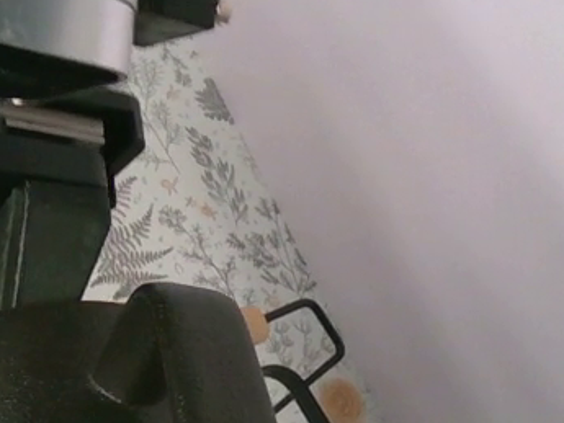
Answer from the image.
- How far from pixel x=90, y=44 is pixel x=205, y=44? (in m) Roughly is fine. Leave out the unit.
= 0.63
- Quick one: depth of pixel x=404, y=330? (in m) Roughly is fine. Leave out the unit.
= 0.53
- Checking: how far is pixel x=429, y=247 from my camera right now? (in m) Roughly is fine. Leave out the unit.
= 0.50
- which is deeper pixel x=344, y=62 or pixel x=533, y=347
= pixel x=344, y=62
- I need to know which of pixel x=214, y=257 and pixel x=90, y=44 is farther from the camera.
= pixel x=214, y=257
- Any idea how far pixel x=344, y=62 is from pixel x=214, y=257? (in m) Roughly is fine. Leave out the unit.
= 0.19
